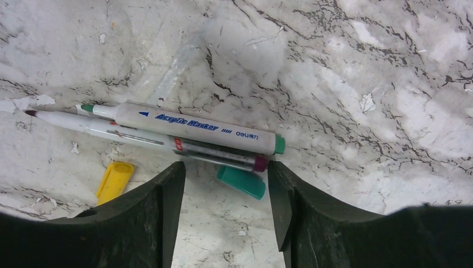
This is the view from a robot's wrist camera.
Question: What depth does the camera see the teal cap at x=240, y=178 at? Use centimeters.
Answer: Roughly 14.7cm

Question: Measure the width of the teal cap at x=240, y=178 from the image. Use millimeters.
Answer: Roughly 12mm

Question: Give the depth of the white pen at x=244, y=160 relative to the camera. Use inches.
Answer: Roughly 5.5in

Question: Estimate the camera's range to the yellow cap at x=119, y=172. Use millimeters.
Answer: Roughly 142mm

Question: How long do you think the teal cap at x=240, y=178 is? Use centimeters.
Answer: Roughly 3.2cm

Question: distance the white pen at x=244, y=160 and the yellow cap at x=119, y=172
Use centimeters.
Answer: Roughly 7.4cm

